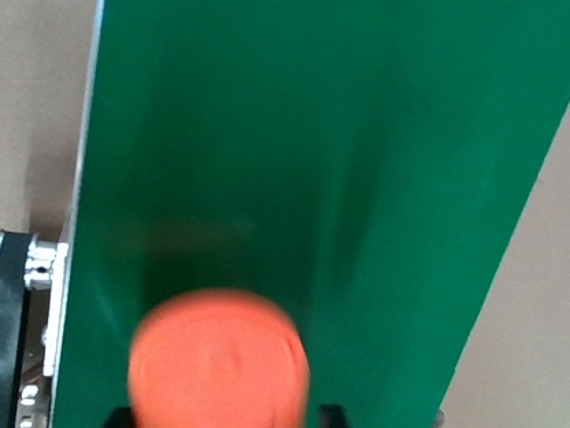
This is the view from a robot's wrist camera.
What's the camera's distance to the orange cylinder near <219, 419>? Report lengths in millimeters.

110 mm

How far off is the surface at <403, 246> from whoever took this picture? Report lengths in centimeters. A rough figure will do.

18 cm

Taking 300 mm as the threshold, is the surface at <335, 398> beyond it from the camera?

Nope

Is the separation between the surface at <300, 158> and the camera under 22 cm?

Yep

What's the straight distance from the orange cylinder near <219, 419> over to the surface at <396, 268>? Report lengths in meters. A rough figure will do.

0.09 m

